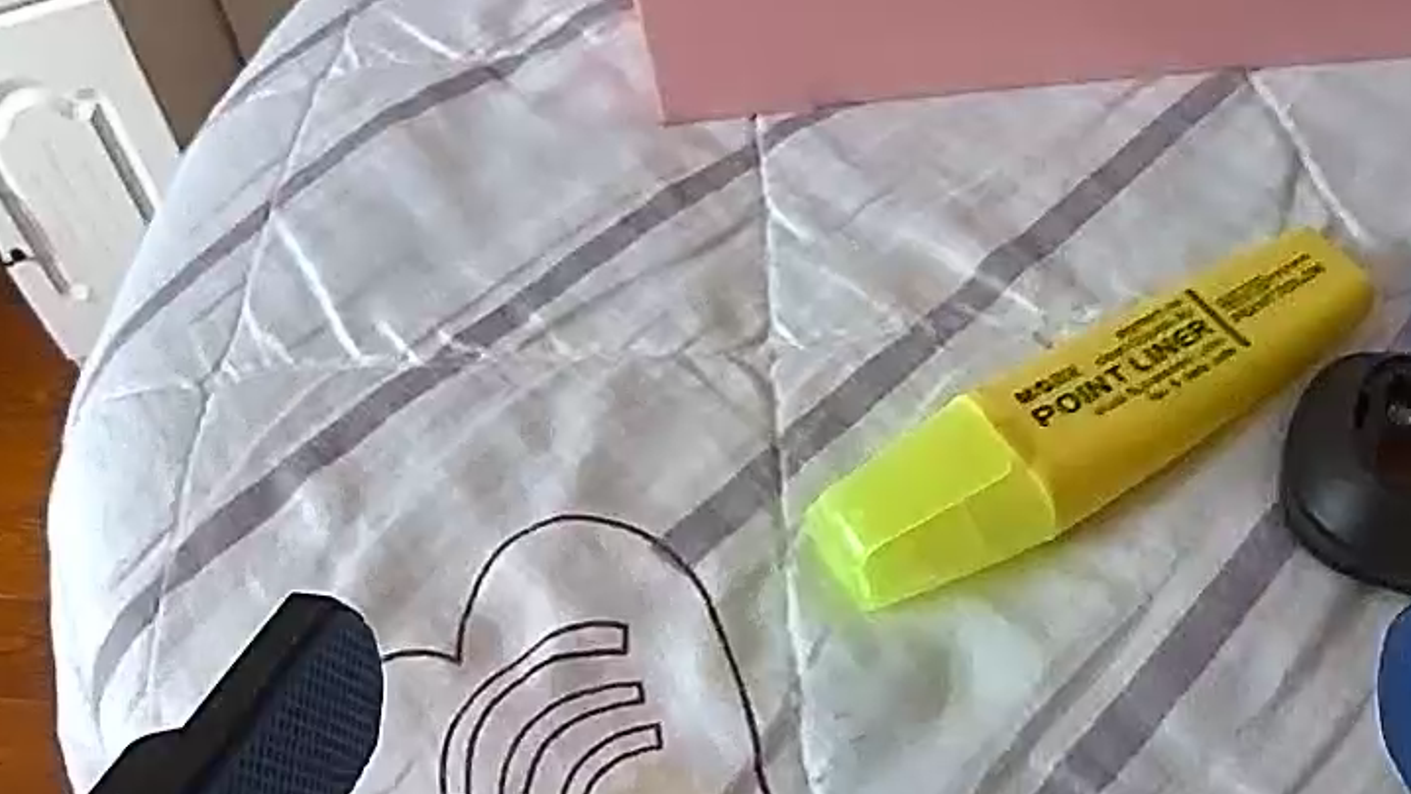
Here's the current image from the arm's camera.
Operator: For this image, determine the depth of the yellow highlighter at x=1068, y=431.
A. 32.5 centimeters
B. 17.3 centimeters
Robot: B.
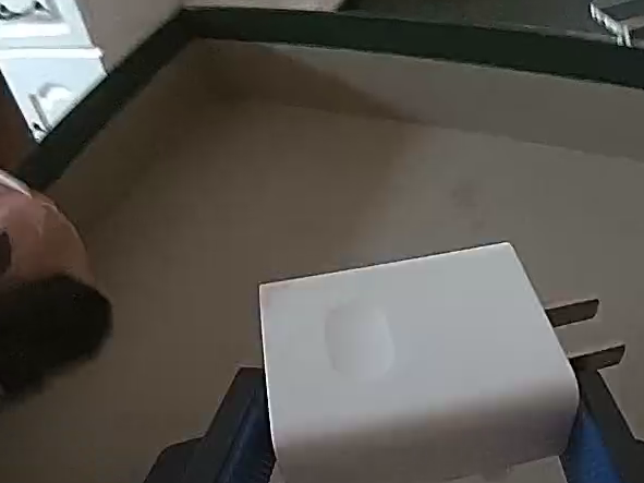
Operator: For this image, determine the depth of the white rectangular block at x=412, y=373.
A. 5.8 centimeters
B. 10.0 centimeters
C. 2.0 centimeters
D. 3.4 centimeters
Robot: B.
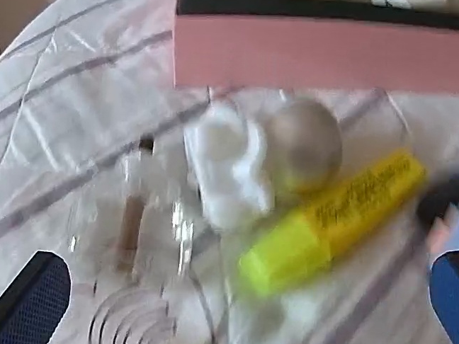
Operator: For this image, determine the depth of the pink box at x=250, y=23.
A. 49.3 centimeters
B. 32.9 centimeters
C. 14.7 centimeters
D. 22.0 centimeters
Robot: D.
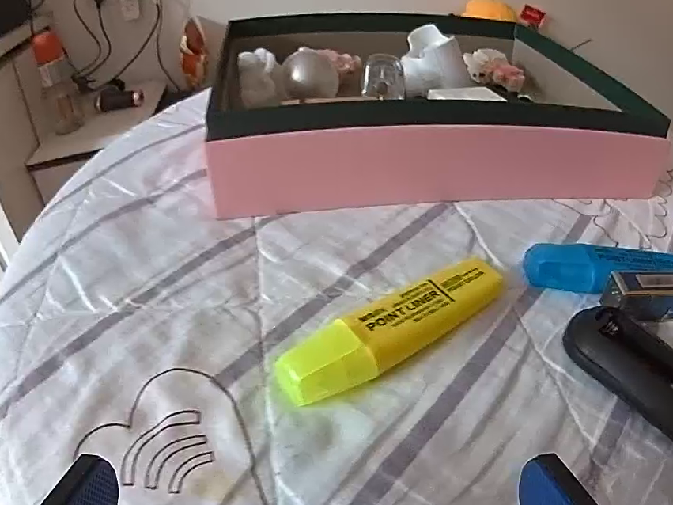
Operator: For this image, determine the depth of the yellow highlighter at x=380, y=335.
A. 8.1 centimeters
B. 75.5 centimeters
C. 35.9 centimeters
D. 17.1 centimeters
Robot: D.
